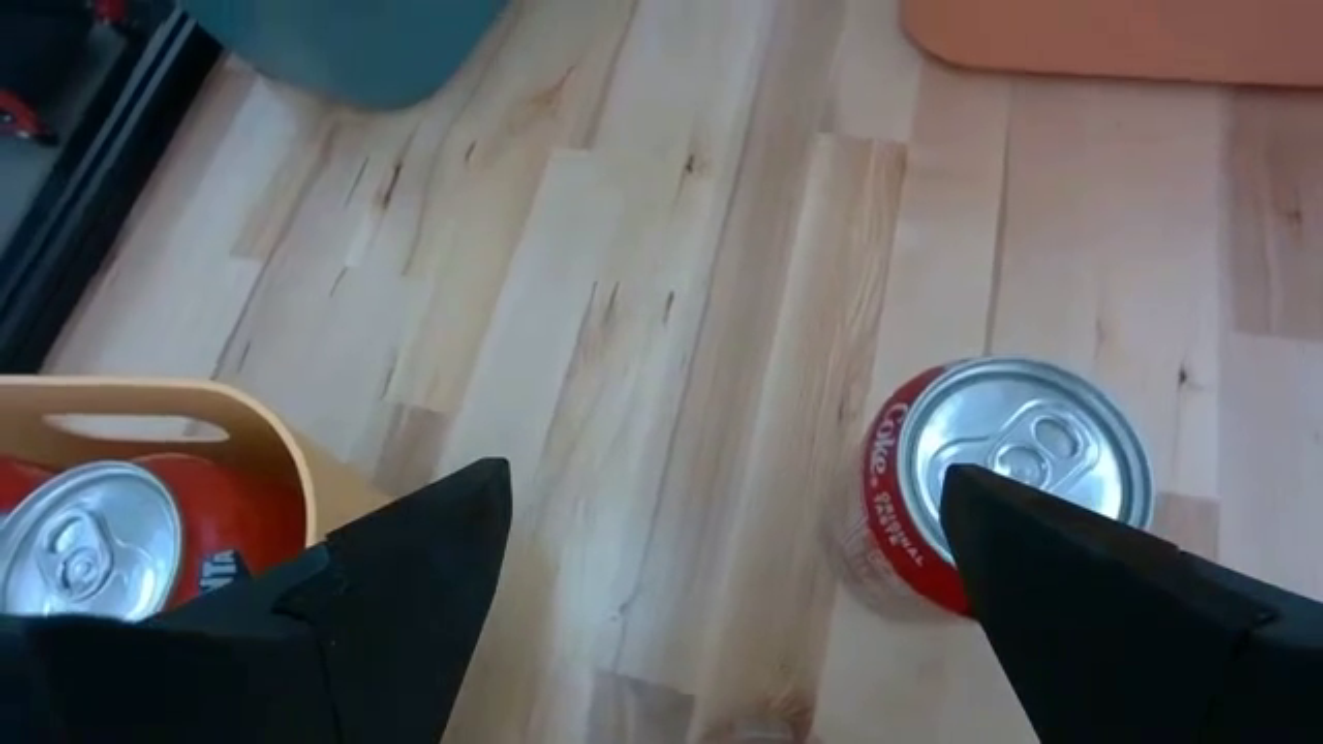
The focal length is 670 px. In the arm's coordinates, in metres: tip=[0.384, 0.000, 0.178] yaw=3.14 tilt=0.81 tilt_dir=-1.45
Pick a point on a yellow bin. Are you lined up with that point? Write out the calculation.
Yellow bin: pixel (197, 414)
Going straight down, the gripper lands at: (751, 618)
Offset right in the image ~ -0.163 m
Offset up in the image ~ 0.049 m
Image right, in the arm's axes = (cos(yaw), sin(yaw)) = (cos(3.14), sin(3.14)) = (-1.000, 0.002)
Image up, in the arm's axes = (-sin(yaw), cos(yaw)) = (-0.002, -1.000)
Move = offset right * image right + offset up * image up = -0.163 * (-1.000, 0.002) + 0.049 * (-0.002, -1.000) = (0.163, -0.049) m
Goal = tip + move = (0.384, 0.000) + (0.163, -0.049) = (0.547, -0.049) m
Length of the move = sqrt(0.163**2 + (-0.049)**2) = 0.170 m
Lined up (within 0.02 m)? 0.170 >= 0.02, so no
